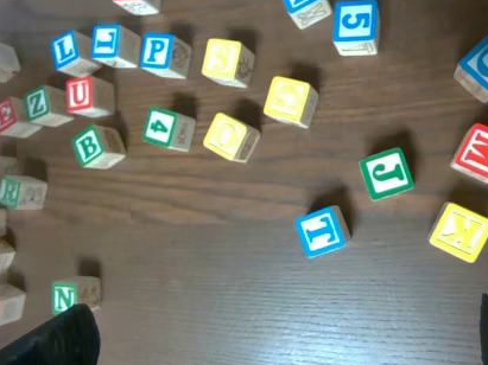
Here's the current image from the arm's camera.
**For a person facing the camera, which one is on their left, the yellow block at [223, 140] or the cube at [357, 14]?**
the cube

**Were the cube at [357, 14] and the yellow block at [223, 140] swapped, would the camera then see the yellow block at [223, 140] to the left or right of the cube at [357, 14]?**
right

